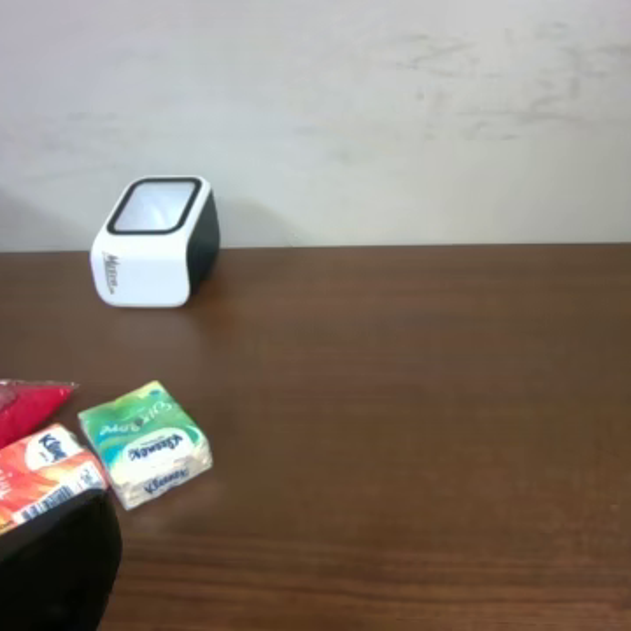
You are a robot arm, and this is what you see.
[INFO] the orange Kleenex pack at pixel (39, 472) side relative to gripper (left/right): Left.
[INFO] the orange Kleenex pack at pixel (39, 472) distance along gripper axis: 17 cm.
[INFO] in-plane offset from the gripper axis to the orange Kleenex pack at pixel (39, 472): 19 cm left / 13 cm down.
